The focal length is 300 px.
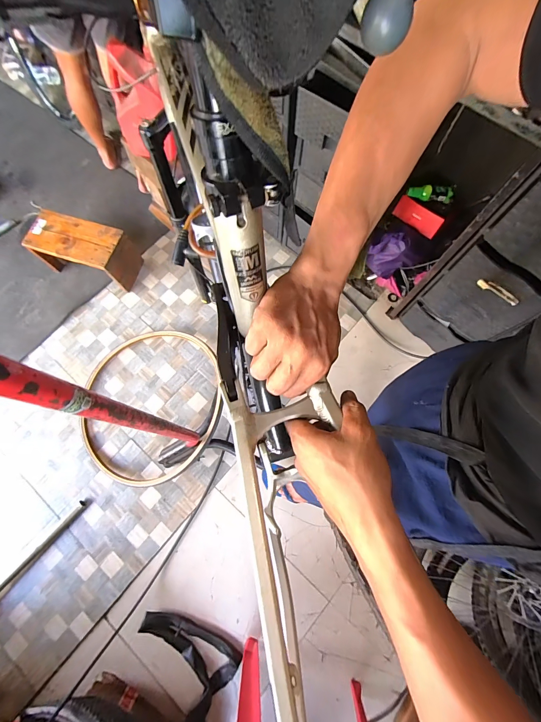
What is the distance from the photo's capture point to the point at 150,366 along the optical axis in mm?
1357

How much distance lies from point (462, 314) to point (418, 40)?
41.25 inches

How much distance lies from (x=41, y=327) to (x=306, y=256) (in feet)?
5.062

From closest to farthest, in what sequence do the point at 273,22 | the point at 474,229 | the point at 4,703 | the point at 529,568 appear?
the point at 273,22 → the point at 529,568 → the point at 474,229 → the point at 4,703

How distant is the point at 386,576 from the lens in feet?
0.710

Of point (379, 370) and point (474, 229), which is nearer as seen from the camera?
point (474, 229)

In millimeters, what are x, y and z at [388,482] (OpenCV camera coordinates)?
(97, 100, 246)

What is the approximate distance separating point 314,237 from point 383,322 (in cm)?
123.4

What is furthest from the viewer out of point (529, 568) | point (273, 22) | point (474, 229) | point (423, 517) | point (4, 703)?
point (4, 703)

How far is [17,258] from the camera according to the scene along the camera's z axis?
57.67 inches

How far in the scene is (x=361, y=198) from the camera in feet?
0.881

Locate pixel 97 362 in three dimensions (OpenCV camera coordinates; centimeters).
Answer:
(-77.8, 0.8, 135.1)

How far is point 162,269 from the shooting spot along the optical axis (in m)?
1.502

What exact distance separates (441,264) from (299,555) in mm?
1172

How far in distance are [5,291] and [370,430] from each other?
177.8 cm

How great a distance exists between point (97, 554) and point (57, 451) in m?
0.449

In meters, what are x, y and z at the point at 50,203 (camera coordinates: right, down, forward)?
(-1.085, -0.779, 1.478)

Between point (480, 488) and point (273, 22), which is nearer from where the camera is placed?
point (273, 22)

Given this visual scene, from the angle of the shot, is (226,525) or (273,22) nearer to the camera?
(273,22)

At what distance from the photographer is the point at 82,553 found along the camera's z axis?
3.737ft

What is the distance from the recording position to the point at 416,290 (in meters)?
1.171

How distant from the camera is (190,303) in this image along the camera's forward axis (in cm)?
144.2

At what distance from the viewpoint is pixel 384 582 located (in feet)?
0.711
